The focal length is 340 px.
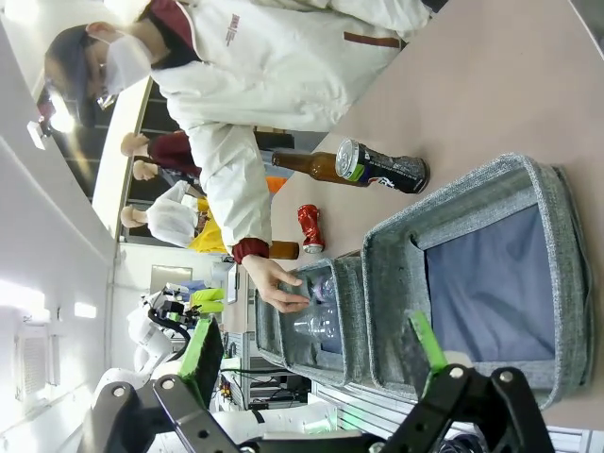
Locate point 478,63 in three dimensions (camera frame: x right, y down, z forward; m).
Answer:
(0.235, -0.229, 0.379)

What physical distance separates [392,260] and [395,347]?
12.7cm

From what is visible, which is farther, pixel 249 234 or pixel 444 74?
pixel 249 234

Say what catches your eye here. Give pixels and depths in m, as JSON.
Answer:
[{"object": "dark can", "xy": [382, 169], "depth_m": 0.462}, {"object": "Can basket", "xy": [557, 189], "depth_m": 0.240}]

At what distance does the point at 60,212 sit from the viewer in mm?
2964

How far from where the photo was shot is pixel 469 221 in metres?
0.385

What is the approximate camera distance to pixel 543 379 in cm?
25.5

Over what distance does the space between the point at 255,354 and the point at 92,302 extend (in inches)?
119.22

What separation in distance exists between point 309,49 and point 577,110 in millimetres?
540

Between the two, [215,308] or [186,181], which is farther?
[215,308]

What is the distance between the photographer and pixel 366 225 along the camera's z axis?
0.652m

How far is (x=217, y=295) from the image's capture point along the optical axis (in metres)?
5.333

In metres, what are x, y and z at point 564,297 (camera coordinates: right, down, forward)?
(0.205, 0.049, 0.211)

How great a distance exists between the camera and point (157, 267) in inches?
217.81

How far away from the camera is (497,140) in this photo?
1.176ft

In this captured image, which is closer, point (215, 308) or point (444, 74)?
point (444, 74)

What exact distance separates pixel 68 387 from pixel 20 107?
2803mm

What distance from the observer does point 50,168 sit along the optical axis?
2.617 meters
